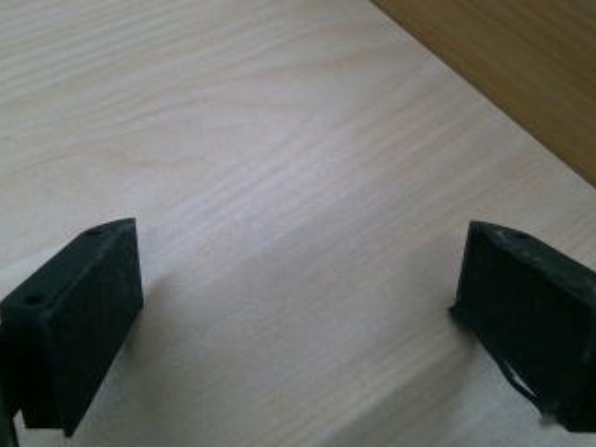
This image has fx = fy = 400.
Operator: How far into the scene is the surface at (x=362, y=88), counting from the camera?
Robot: About 138 mm.
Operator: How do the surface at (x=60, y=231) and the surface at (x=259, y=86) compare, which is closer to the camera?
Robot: The surface at (x=60, y=231).
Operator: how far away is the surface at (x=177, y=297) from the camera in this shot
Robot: About 99 mm.
